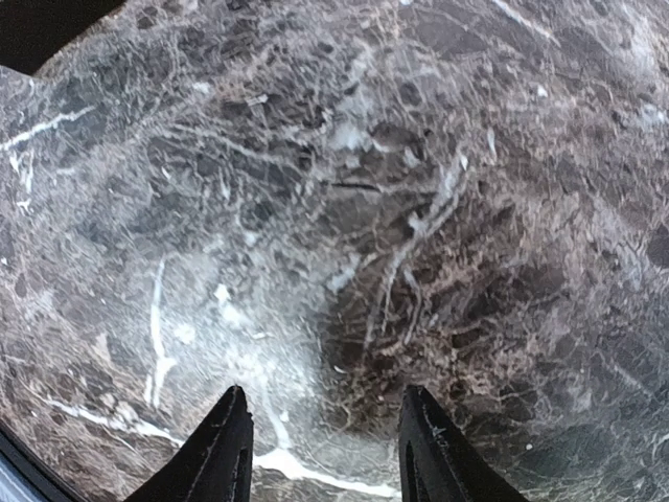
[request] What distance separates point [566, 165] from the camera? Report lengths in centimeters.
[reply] It's roughly 10.9 cm from the lens.
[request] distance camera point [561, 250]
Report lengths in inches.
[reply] It's roughly 4.3 in from the lens.
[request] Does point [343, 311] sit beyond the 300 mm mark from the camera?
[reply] No
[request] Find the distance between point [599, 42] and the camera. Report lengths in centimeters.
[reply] It's 10.3 cm away.
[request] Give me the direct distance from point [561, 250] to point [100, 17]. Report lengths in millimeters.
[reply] Estimated: 264 mm.
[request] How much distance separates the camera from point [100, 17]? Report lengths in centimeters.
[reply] Depth: 15.5 cm.
